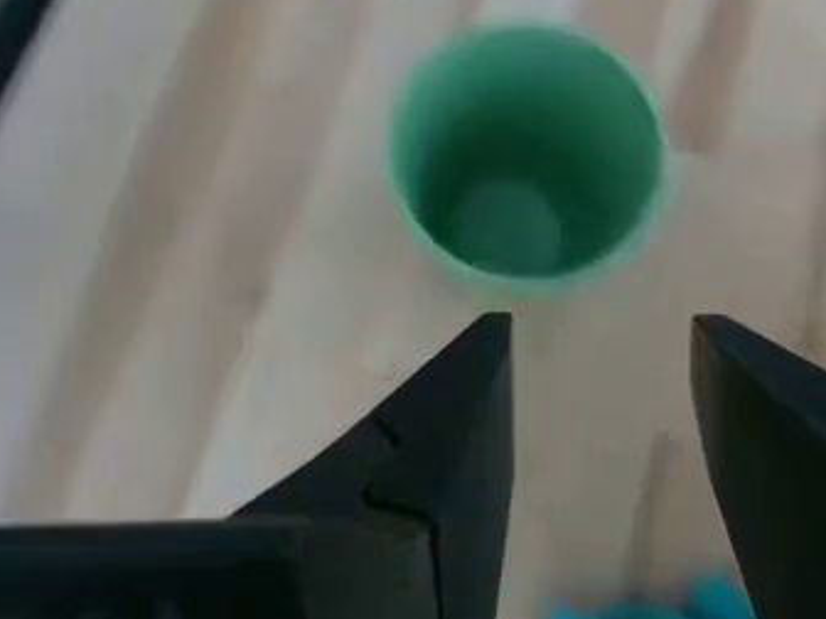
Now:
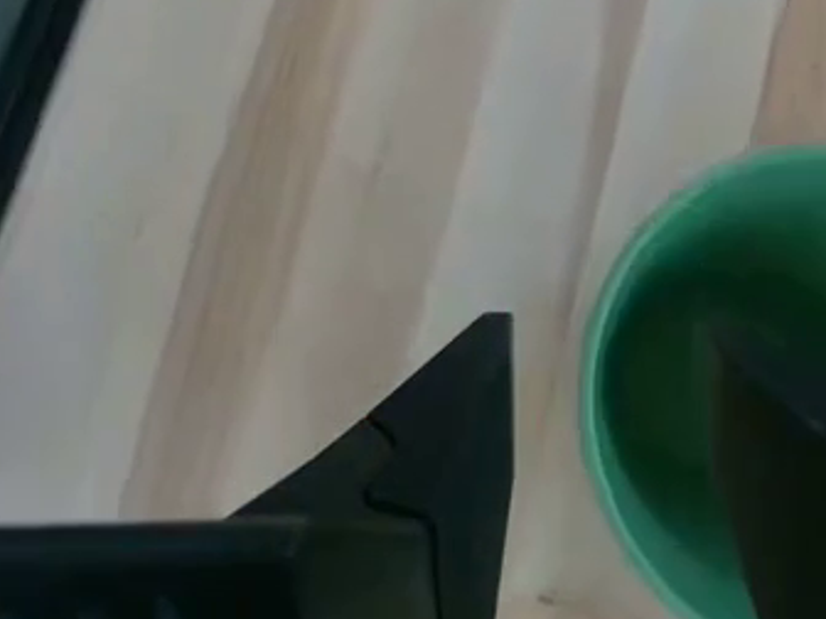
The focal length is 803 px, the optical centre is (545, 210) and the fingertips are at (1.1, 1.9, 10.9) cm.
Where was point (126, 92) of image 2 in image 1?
[103, 20]
